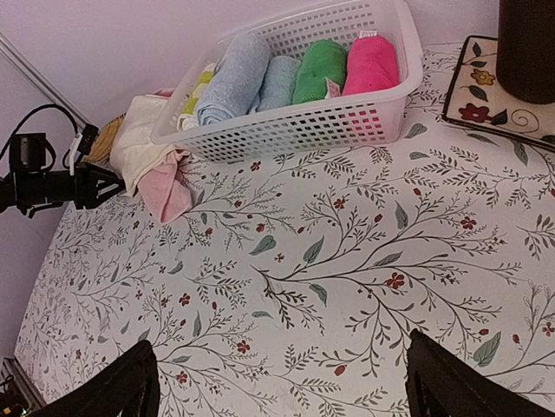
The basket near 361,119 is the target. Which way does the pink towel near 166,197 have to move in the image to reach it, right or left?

right

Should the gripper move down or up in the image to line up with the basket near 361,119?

up

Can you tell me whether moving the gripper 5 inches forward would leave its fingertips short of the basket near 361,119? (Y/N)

Y

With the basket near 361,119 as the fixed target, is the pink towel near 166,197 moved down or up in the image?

up

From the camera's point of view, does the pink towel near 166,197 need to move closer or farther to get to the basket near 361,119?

closer

